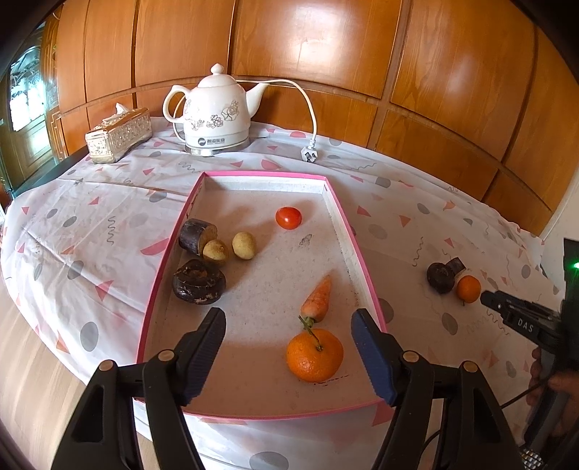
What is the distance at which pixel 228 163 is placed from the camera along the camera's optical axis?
14.91 inches

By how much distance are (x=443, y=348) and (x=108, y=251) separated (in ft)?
1.359

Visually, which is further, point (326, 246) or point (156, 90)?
point (156, 90)

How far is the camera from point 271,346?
0.561ft

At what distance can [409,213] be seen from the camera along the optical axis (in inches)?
14.11

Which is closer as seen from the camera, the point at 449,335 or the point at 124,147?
the point at 449,335

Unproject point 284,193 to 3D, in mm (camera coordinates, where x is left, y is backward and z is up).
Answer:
(5, -324, 88)

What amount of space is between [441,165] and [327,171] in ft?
1.134

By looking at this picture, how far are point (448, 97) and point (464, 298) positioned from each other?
457 mm

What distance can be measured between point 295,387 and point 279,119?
1.817 ft

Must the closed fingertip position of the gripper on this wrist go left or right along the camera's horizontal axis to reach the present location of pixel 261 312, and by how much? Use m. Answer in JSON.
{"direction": "left", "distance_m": 0.023}

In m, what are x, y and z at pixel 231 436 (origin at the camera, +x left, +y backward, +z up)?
(0.042, -0.120, -0.138)

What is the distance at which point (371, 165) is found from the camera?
45.3 cm

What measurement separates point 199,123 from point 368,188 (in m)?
0.353

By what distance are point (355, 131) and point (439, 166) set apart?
24.2 centimetres

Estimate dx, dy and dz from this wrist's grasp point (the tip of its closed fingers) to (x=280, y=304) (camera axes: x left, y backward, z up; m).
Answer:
(0.006, -0.069, -0.013)

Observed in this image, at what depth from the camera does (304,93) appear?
364 mm

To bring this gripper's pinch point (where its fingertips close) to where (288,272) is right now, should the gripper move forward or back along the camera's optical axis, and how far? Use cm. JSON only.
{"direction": "forward", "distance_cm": 9.5}

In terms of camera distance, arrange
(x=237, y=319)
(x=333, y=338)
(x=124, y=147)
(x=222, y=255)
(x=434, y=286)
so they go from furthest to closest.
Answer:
(x=124, y=147) → (x=434, y=286) → (x=222, y=255) → (x=237, y=319) → (x=333, y=338)

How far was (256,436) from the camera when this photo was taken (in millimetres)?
122

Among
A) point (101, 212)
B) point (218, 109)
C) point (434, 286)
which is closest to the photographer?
point (434, 286)

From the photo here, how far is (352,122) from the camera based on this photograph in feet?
1.478

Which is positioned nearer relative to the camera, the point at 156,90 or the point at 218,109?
the point at 218,109

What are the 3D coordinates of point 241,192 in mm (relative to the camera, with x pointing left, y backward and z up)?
(68, -317, 89)

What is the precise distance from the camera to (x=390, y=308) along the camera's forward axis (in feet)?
0.699

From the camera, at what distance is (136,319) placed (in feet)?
0.545

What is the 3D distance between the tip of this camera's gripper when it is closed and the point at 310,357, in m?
0.039
